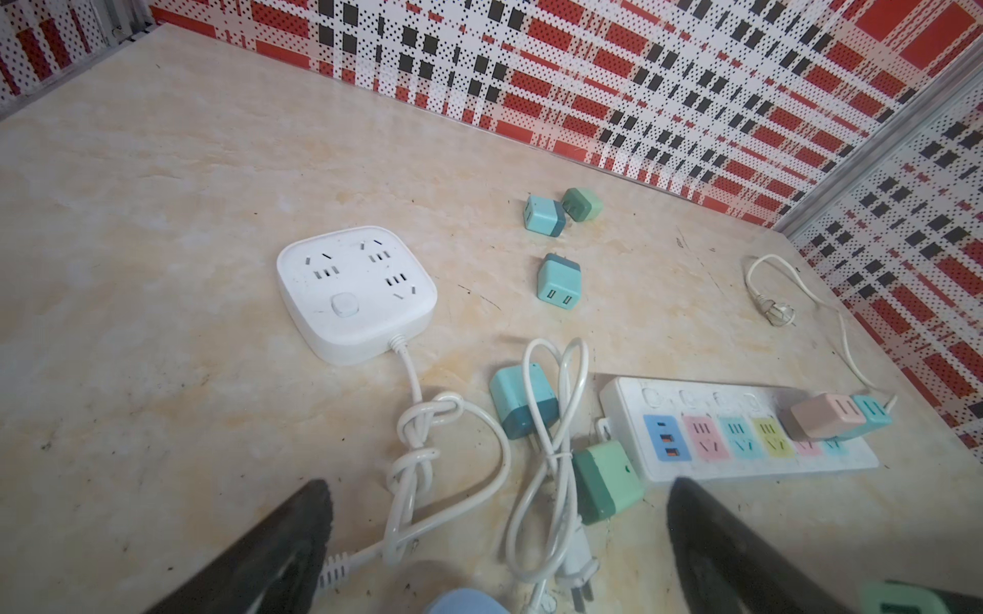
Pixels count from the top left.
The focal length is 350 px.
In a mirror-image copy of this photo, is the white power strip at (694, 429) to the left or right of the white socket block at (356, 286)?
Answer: left
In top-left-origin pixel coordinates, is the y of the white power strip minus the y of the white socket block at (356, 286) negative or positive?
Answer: positive
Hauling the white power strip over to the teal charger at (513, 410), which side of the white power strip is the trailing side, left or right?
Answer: right
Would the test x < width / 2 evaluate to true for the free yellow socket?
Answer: no
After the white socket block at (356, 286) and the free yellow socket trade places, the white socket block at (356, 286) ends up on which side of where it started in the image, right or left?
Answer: right
